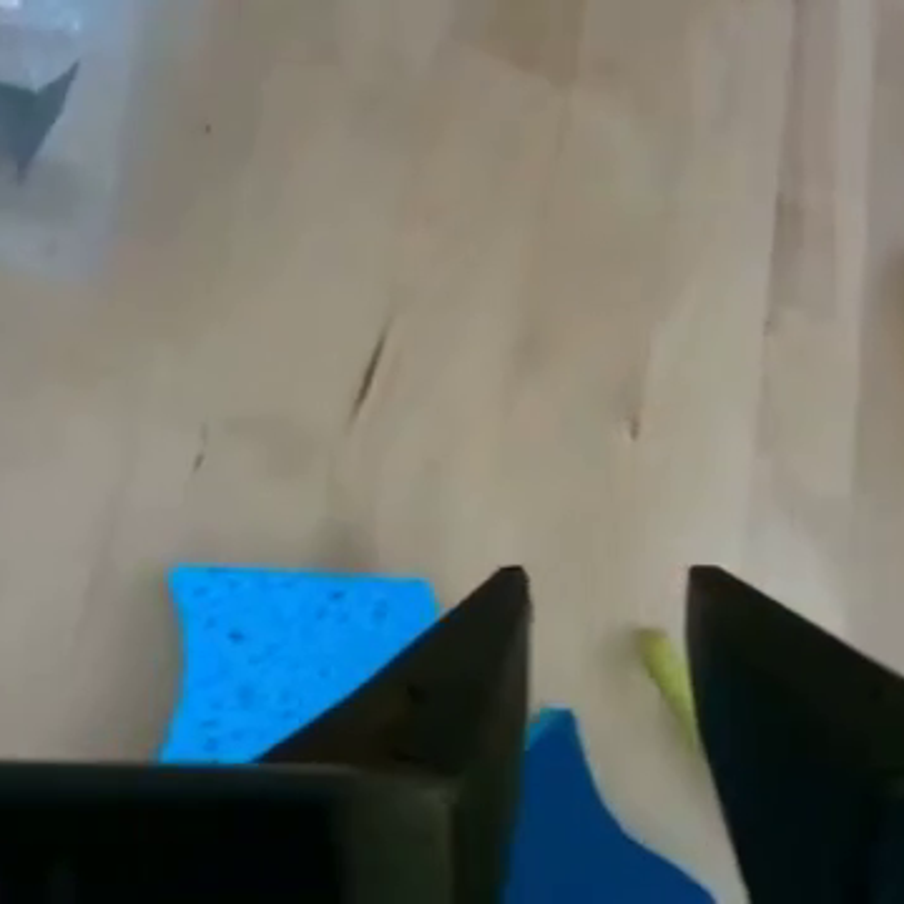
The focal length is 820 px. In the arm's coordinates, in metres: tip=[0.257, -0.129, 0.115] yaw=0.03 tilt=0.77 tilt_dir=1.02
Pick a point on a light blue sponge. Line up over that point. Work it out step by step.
Light blue sponge: at (287, 659)
Where the gripper would land: (328, 647)
Error right in the picture ≈ -0.015 m
Error up in the picture ≈ -0.005 m
Picture right, in the arm's axes = (cos(yaw), sin(yaw)) = (cos(0.03), sin(0.03)) = (1.000, 0.030)
Picture up, in the arm's axes = (-sin(yaw), cos(yaw)) = (-0.030, 1.000)
Move = error right × picture right + error up × picture up = -0.015 × (1.000, 0.030) + (-0.005) × (-0.030, 1.000) = (-0.015, -0.005) m
Target = tip + move = (0.257, -0.129) + (-0.015, -0.005) = (0.242, -0.134) m
Distance to move = √((-0.015)² + (-0.005)²) = 0.016 m
Lined up before moving (within 0.02 m)? 0.016 < 0.02, so yes
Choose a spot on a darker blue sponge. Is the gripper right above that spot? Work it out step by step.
Darker blue sponge: at (573, 817)
Where the gripper would land: (328, 647)
Error right in the picture ≈ 0.070 m
Error up in the picture ≈ -0.046 m
Picture right, in the arm's axes = (cos(yaw), sin(yaw)) = (cos(0.03), sin(0.03)) = (1.000, 0.030)
Picture up, in the arm's axes = (-sin(yaw), cos(yaw)) = (-0.030, 1.000)
Move = error right × picture right + error up × picture up = 0.070 × (1.000, 0.030) + (-0.046) × (-0.030, 1.000) = (0.071, -0.044) m
Target = tip + move = (0.257, -0.129) + (0.071, -0.044) = (0.328, -0.173) m
Distance to move = √(0.071² + (-0.044)²) = 0.084 m
Lined up (within 0.02 m)? 0.084 ≥ 0.02, so no
